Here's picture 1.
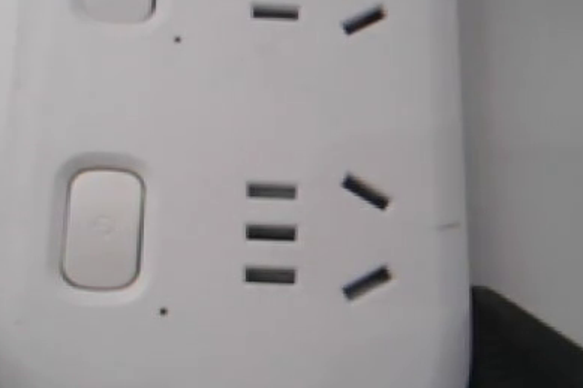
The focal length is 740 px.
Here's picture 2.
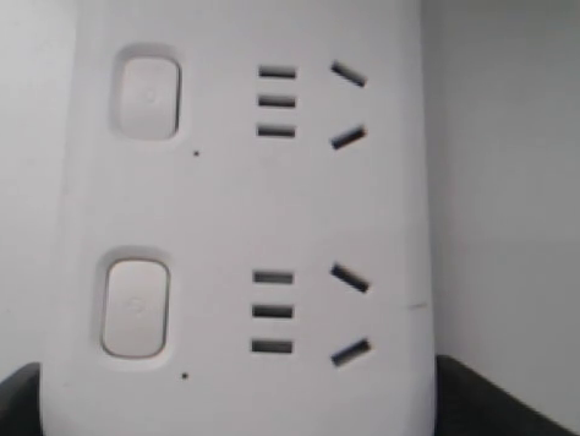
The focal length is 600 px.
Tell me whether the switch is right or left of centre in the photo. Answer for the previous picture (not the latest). left
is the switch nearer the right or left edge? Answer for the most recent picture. left
